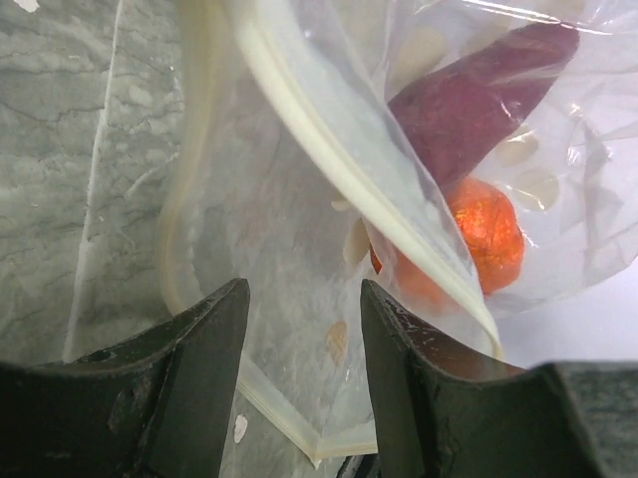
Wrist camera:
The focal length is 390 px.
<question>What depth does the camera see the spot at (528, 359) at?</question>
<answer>approximately 22.0 in</answer>
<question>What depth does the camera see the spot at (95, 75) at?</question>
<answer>approximately 4.4 in</answer>
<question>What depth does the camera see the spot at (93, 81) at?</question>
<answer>approximately 4.3 in</answer>
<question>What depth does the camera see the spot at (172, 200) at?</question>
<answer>approximately 5.3 in</answer>
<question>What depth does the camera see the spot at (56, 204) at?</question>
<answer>approximately 3.7 in</answer>
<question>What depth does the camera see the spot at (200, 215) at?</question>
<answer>approximately 6.0 in</answer>
